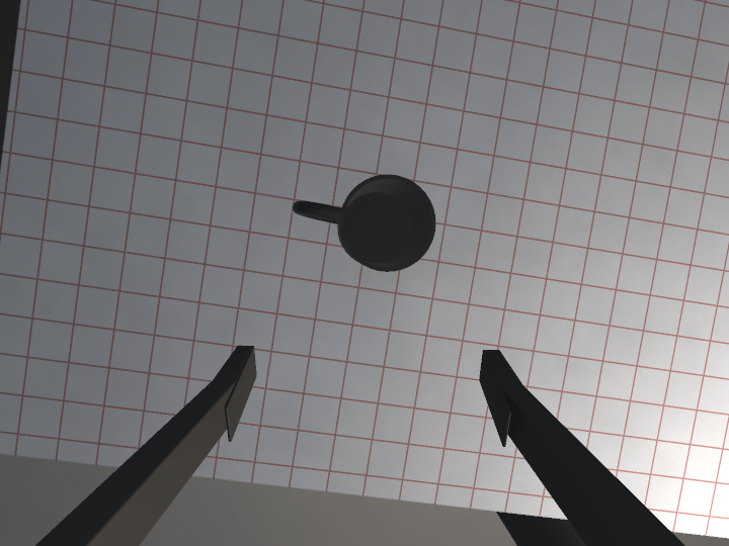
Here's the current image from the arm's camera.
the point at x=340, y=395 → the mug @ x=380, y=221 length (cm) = 16.0
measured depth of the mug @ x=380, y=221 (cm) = 41.4
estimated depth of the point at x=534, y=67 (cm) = 42.0
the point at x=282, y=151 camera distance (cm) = 40.8
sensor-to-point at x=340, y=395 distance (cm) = 42.5
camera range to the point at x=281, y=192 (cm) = 41.0
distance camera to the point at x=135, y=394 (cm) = 41.1
